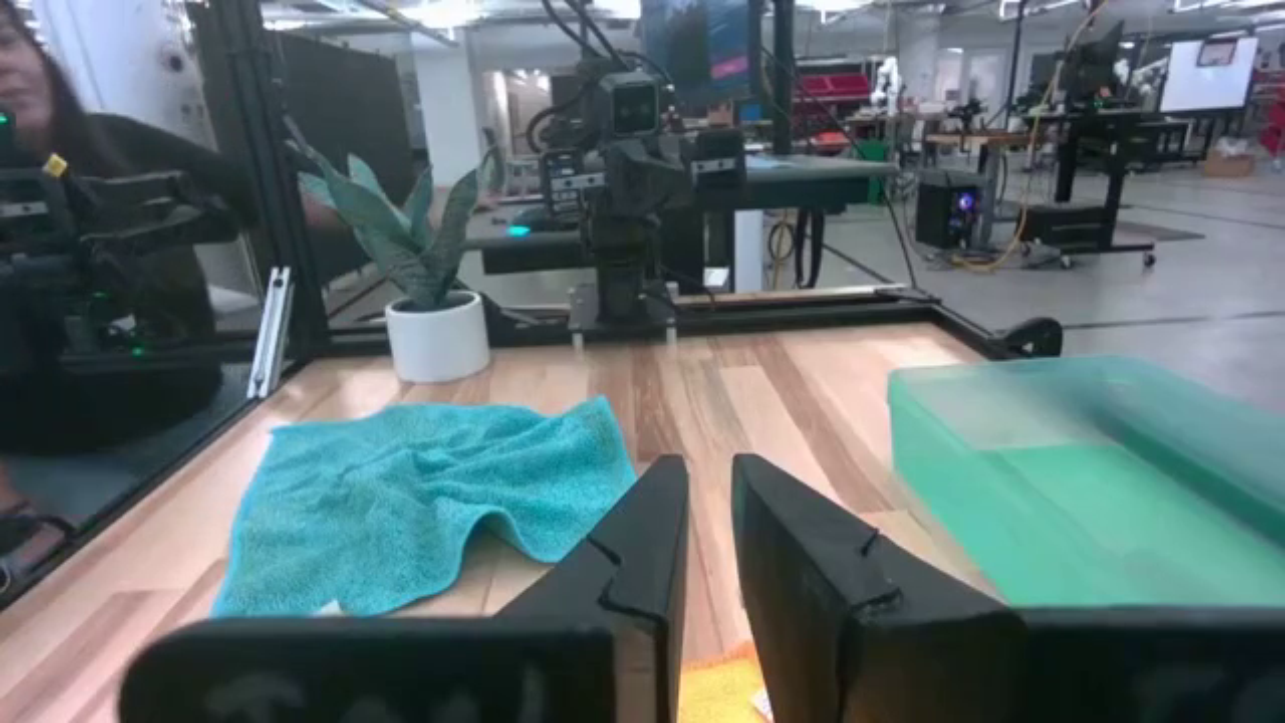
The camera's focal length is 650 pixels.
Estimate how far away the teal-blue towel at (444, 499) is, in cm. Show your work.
True size ≈ 25.5 cm
Edges: (232, 537), (633, 466)
Apparent size = √((633 − 232)² + (537 − 466)²) = 407 px
Depth = focal length × true size ÷ apparent size = 650 × 25.5 ÷ 407 = 40.7 cm
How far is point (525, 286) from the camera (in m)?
0.94
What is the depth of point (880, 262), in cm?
406.0
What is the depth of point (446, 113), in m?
3.61
